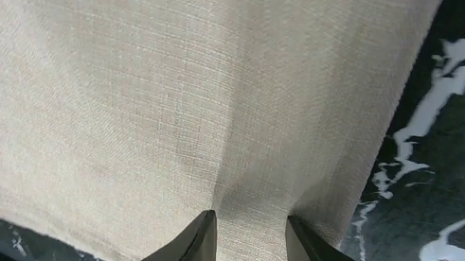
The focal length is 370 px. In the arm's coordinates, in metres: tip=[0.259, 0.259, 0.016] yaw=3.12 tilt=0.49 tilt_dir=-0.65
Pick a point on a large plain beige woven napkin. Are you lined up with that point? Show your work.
Large plain beige woven napkin: pixel (136, 87)
Going straight down, the gripper lands at: (256, 212)
Offset right in the image ≈ -0.050 m
Offset up in the image ≈ 0.048 m
Image right, in the arm's axes = (cos(yaw), sin(yaw)) = (cos(3.12), sin(3.12)) = (-1.000, 0.022)
Image up, in the arm's axes = (-sin(yaw), cos(yaw)) = (-0.022, -1.000)
Move = offset right · image right + offset up · image up = -0.050 · (-1.000, 0.022) + 0.048 · (-0.022, -1.000) = (0.049, -0.049) m
Goal = tip + move = (0.259, 0.259) + (0.049, -0.049) = (0.308, 0.210) m
Distance to move = √(0.049² + (-0.049)²) = 0.069 m
Lined up (within 0.02 m)? 0.069 ≥ 0.02, so no
